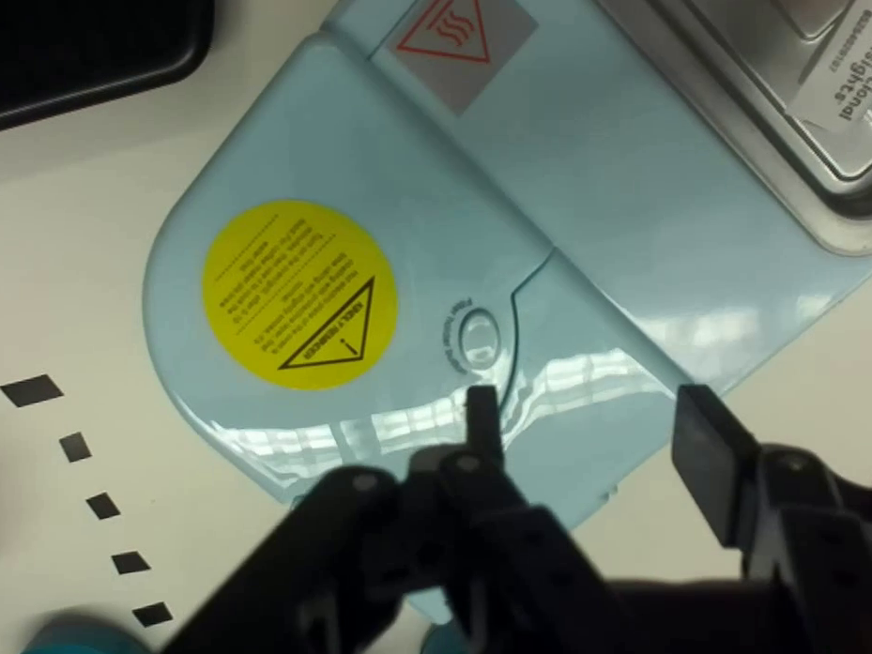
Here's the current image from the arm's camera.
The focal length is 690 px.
Tell me how far into the scene the yellow sticker sits, measured from the camera. Report lengths in mm.
Answer:
222 millimeters.
the yellow sticker, width
Report lengths in mm.
Answer:
64 millimeters.
Please estimate how far the yellow sticker seen at (298, 273) lies from the round button seen at (477, 334). Report lengths in mm.
Answer:
61 millimeters.
please estimate depth for the round button
Report lengths in mm.
Answer:
225 millimeters.
